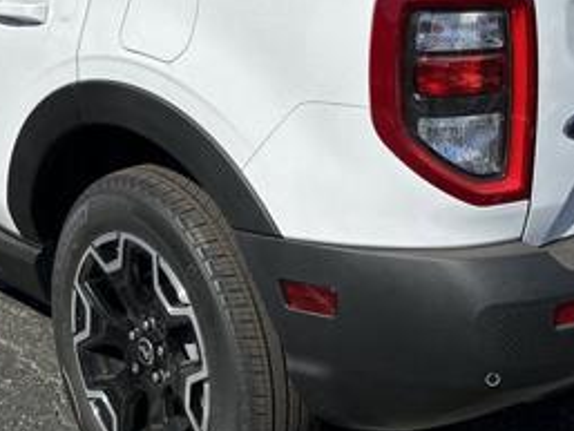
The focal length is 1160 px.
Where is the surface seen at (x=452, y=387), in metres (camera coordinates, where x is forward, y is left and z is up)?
(2.20, -0.31, -0.32)

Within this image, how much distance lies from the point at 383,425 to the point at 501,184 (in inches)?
21.8

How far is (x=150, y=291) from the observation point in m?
2.68

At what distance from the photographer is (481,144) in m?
2.12

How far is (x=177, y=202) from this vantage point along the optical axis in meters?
2.48

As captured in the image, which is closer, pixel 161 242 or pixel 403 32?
pixel 403 32

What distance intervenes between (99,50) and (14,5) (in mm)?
423

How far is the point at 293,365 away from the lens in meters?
2.35

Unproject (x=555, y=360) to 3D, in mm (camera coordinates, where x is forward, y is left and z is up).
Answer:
(2196, -503, -270)

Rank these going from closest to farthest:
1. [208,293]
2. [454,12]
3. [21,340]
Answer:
[454,12], [208,293], [21,340]

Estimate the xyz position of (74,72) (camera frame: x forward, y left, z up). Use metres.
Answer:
(2.70, 0.49, 0.33)

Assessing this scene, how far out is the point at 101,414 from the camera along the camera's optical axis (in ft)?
9.54

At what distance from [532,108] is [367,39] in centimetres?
33

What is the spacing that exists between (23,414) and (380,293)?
1544 mm

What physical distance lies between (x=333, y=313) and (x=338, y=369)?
4.6 inches

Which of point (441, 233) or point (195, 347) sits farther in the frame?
point (195, 347)

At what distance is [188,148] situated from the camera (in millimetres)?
2418

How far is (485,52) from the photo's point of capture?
2065mm

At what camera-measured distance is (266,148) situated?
7.42 ft

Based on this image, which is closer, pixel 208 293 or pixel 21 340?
pixel 208 293

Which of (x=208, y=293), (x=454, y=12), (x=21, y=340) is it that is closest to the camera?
(x=454, y=12)

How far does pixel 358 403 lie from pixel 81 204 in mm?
884

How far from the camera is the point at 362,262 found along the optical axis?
2.17m
